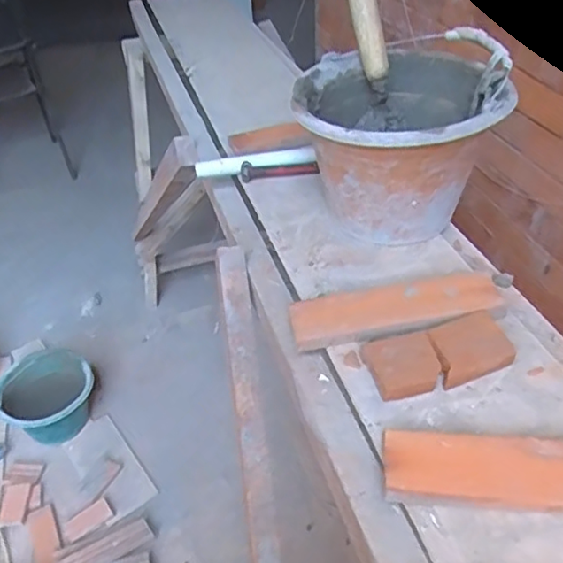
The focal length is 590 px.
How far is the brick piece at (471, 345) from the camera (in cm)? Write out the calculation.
Opposite edges: (441, 369), (511, 342)
Real size ≈ 7.2 cm
Apparent size = √((511 − 441)² + (369 − 342)²) = 75 px
Distance = focal length × real size ÷ apparent size = 590 × 7.2 ÷ 75 = 56.6 cm
